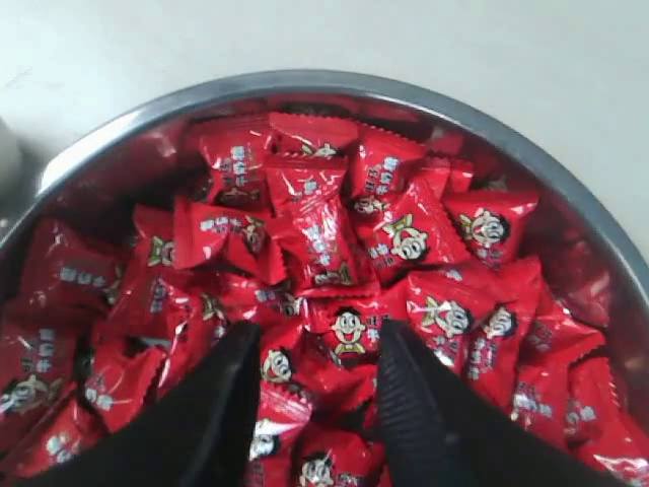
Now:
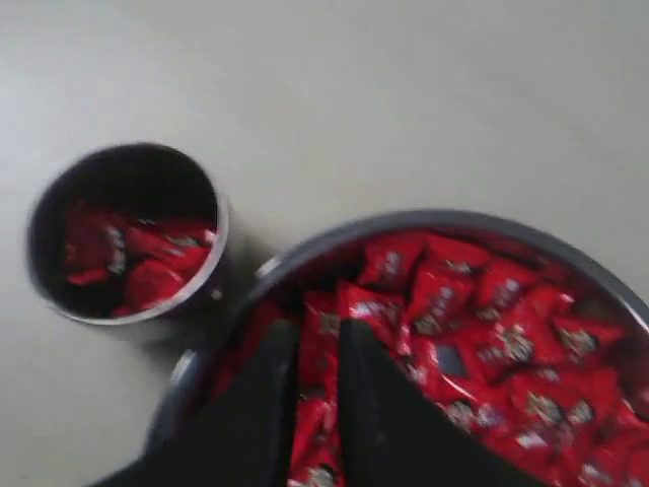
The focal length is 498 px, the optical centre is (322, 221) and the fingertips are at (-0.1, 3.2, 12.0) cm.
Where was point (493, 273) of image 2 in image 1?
[367, 153]
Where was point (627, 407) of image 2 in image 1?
[560, 309]
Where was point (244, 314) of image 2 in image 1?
[17, 238]
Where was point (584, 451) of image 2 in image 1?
[508, 374]
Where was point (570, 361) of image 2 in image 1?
[476, 256]
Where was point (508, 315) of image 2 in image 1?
[393, 203]
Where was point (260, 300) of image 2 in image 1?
[38, 217]
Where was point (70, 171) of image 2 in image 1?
out of view
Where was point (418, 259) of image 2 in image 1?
[268, 151]
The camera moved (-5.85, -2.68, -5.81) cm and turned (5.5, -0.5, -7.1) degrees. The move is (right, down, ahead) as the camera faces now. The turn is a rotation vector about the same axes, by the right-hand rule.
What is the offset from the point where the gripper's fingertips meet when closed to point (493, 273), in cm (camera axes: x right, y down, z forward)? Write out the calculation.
In image 1: (367, 153)
Lens distortion: small
Corrected for the turn = (367, 153) rotated by (-5.5, 0.5, 7.1) degrees = (376, 207)
Shift in x = 376 - 493 = -117 px
Pixels from centre = 376 - 322 = 54 px
Depth = (focal length * move right - pixels from centre * move ahead) / shift = (498 * (-5.85) - 54 * (-5.81)) / (-117) = (-2913.3 - (-313.74)) / (-117) = -2599.56 / (-117) = 22.2 cm
Right of the camera = (x - centre x) * depth / focal length = (493 - 322) * 22.2 / 498 = 7.6 cm
Down from the camera = (y - centre y) * depth / focal length = (273 - 221) * 22.2 / 498 = 2.3 cm
From the fingertips = (right, down, depth) - fingertips = (7.6, 2.3, 22.2) - (-0.1, 3.2, 12.0) = (7.7, -0.9, 10.2) cm
Would closing now pinch that exact spot? no
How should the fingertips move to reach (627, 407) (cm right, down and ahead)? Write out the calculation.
In image 1: (560, 309)
Lens distortion: small
Corrected for the turn = (560, 309) rotated by (-5.5, 0.5, 7.1) degrees = (555, 390)
Shift in x = 555 - 627 = -72 px
Pixels from centre = 555 - 322 = 233 px
Depth = (focal length * move right - pixels from centre * move ahead) / shift = (498 * (-5.85) - 233 * (-5.81)) / (-72) = (-2913.3 - (-1353.73)) / (-72) = -1559.57 / (-72) = 21.7 cm
Right of the camera ≈ 13.1 cm
Down from the camera ≈ 8.0 cm
From the fingertips = (right, down, depth) - fingertips = (13.1, 8.0, 21.7) - (-0.1, 3.2, 12.0) = (13.2, 4.8, 9.7) cm
Would closing now pinch that exact spot? no
